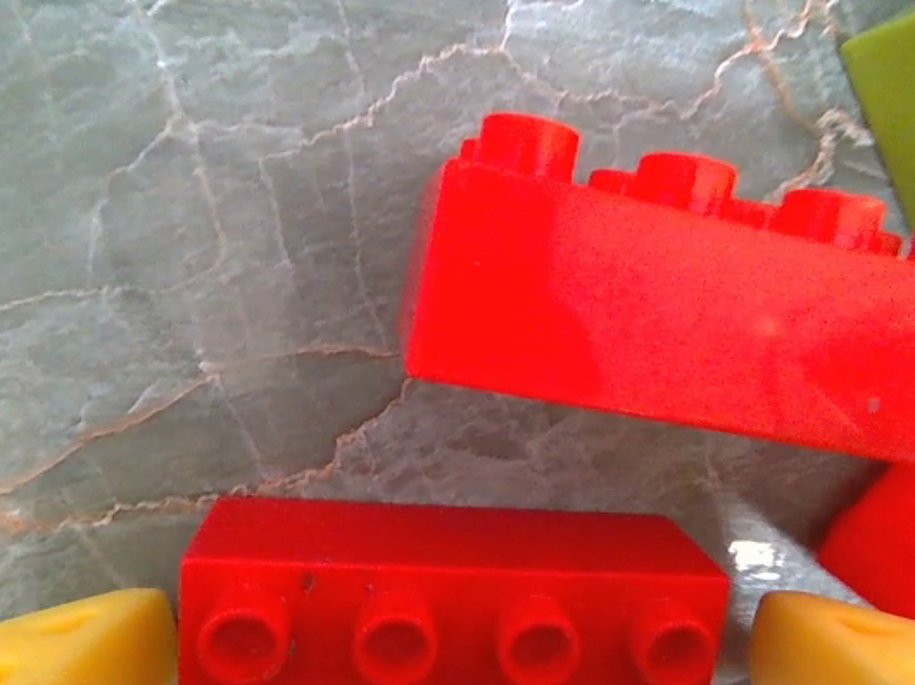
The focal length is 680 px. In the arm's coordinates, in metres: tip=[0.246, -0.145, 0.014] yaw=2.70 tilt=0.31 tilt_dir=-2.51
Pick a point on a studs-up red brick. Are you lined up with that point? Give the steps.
Studs-up red brick: pixel (456, 611)
Where the gripper would land: (461, 621)
Error right in the image ≈ -0.002 m
Error up in the image ≈ 0.010 m
Image right, in the arm's axes = (cos(yaw), sin(yaw)) = (cos(2.70), sin(2.70)) = (-0.904, 0.427)
Image up, in the arm's axes = (-sin(yaw), cos(yaw)) = (-0.427, -0.904)
Move = error right · image right + error up · image up = -0.002 · (-0.904, 0.427) + 0.010 · (-0.427, -0.904) = (-0.002, -0.010) m
Goal = tip + move = (0.246, -0.145) + (-0.002, -0.010) = (0.244, -0.155) m
Length of the move = √((-0.002)² + (-0.010)²) = 0.010 m
Lined up (within 0.02 m)? 0.010 < 0.02, so yes
